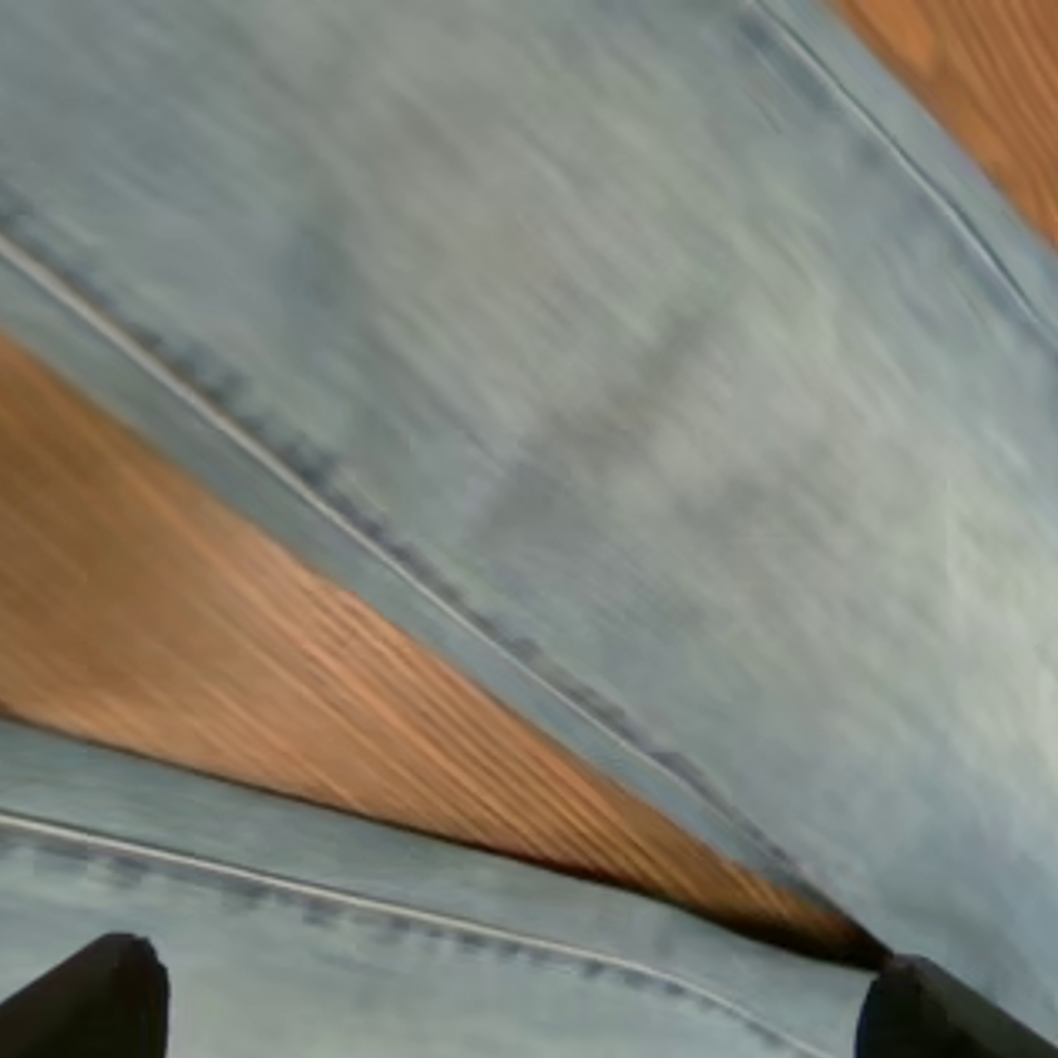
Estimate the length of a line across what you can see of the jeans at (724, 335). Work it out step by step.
Real size ≈ 18.5 cm
Edge pixels: (473, 675), (903, 94)
Apparent size = √((903 − 473)² + (675 − 94)²) = 723 px
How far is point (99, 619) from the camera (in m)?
0.23
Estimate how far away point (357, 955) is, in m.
0.28
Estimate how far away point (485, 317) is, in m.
0.25
